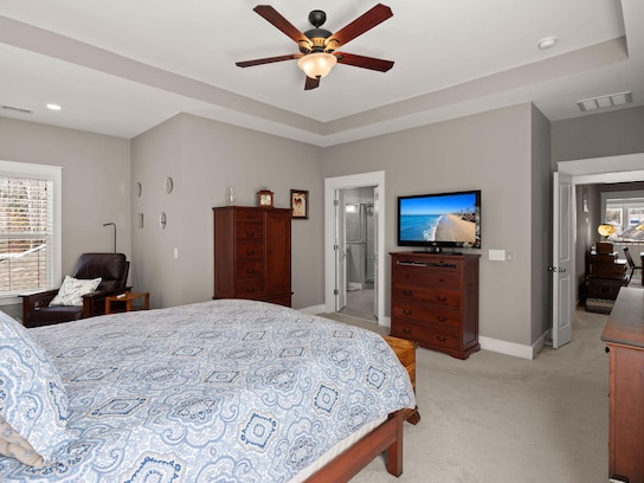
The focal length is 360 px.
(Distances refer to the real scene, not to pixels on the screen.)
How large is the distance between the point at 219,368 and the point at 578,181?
4758 mm

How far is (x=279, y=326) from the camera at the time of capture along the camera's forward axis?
213 cm

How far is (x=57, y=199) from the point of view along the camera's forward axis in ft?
14.5

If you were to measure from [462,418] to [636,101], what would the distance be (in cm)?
362

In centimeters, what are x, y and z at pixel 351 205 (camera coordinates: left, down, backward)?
(-64, -82, -825)

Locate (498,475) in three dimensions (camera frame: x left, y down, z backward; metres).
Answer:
(-0.97, 1.28, -2.05)

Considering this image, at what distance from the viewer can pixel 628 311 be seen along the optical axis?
2149 mm

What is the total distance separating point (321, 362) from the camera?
1.62m

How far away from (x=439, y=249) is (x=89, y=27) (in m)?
3.97

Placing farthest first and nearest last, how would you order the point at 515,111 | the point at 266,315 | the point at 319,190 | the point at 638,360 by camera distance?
1. the point at 319,190
2. the point at 515,111
3. the point at 266,315
4. the point at 638,360

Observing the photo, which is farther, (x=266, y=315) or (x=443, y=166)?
(x=443, y=166)

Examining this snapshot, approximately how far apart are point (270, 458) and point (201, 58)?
322cm

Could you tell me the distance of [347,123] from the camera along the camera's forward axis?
15.8 ft

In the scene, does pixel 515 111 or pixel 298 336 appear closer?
pixel 298 336

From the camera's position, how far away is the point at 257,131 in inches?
189

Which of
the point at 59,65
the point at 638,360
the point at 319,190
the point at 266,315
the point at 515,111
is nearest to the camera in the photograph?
the point at 638,360

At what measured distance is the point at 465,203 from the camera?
164 inches

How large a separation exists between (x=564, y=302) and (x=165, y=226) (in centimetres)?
477

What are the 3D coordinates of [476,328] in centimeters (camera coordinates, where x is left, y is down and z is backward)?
(-173, 98, -417)

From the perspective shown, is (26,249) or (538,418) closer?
(538,418)

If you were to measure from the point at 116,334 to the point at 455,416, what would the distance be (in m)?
2.32

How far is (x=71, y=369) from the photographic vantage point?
144 centimetres

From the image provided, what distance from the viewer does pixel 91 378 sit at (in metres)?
1.36
